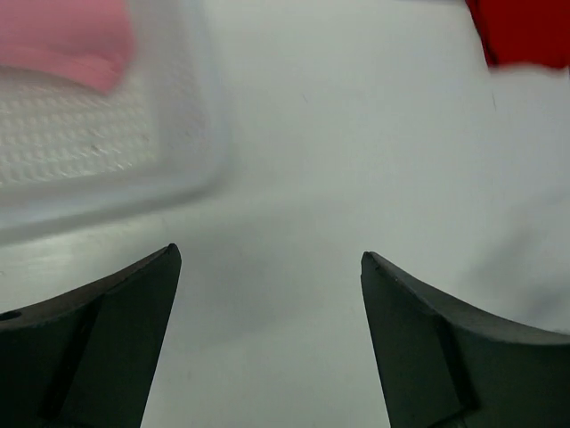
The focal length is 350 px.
* **deeper object, the surface at x=378, y=346 vs the surface at x=178, y=414:** The surface at x=178, y=414
* **the basket at x=116, y=183 camera depth:** 34 cm
* **3D dist the surface at x=492, y=82 to the basket at x=116, y=183:** 60 cm
* **the surface at x=26, y=362 range from camera:** 6 cm
* **front-most of the surface at x=199, y=43, the pink shirt at x=62, y=40:** The pink shirt at x=62, y=40
* **viewer distance to the surface at x=433, y=341:** 8 cm
